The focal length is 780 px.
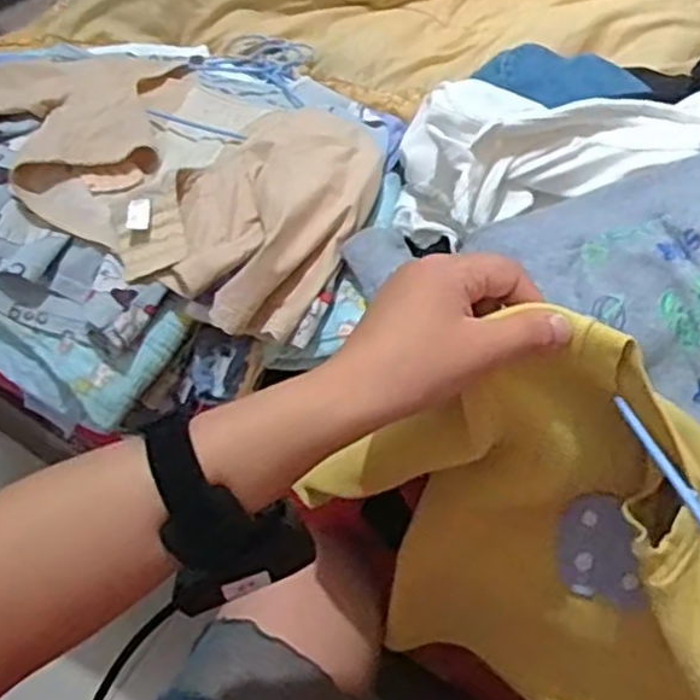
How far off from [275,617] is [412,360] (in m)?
0.29

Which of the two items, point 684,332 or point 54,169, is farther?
point 54,169

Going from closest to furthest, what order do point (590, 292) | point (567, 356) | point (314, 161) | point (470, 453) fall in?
point (567, 356)
point (470, 453)
point (590, 292)
point (314, 161)

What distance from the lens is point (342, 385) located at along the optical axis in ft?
1.20

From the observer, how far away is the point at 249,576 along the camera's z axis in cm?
41.1

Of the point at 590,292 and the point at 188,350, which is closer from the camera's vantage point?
the point at 590,292

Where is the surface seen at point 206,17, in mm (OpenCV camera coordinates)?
(-186, -432, 952)

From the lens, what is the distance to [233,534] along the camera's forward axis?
405 millimetres

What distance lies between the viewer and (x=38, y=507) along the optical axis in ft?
1.15

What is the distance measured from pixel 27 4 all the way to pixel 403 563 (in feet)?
3.69

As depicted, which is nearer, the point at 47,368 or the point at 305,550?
the point at 305,550

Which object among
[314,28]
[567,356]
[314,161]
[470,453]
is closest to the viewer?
[567,356]

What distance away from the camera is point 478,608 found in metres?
0.57

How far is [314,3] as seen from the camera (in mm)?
990

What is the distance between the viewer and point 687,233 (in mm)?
511

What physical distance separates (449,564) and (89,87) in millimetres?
548

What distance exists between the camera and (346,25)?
992 mm

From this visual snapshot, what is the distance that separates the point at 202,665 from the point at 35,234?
361 mm

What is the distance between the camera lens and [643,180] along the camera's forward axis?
53.2 centimetres

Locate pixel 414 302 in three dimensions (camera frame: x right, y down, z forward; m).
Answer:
(0.031, -0.024, 0.376)

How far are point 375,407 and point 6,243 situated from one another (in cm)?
42.0

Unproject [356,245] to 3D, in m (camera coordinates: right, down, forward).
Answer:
(0.005, -0.083, 0.598)

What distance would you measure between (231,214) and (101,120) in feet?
0.61
